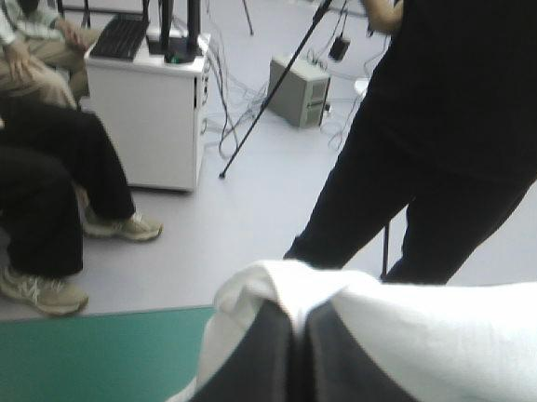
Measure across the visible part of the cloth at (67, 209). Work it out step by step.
Real size ~ 50.4 cm
Edge pixels: (67, 109), (67, 274)
Size in the image = 274 - 109 = 165 px
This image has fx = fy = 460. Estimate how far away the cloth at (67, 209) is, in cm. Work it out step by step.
Distance = focal length * real size / size in the image = 460 * 50.4 / 165 = 140.5 cm
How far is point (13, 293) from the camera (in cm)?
143.5
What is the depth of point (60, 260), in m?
1.387
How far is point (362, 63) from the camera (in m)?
3.618
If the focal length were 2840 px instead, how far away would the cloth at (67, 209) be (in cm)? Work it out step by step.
Distance = focal length * real size / size in the image = 2840 * 50.4 / 165 = 867.5 cm
